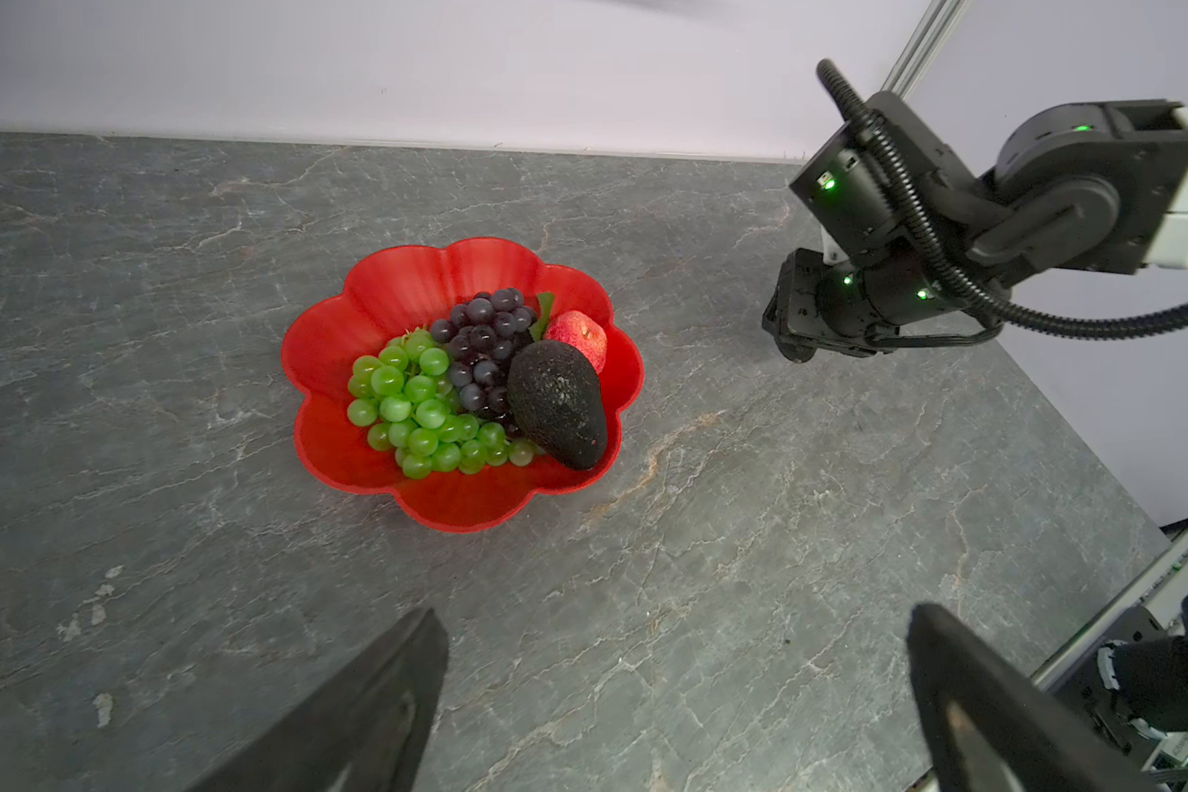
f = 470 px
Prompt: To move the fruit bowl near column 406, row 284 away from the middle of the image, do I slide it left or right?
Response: left

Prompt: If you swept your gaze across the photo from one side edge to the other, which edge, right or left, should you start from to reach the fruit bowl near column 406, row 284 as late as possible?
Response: right

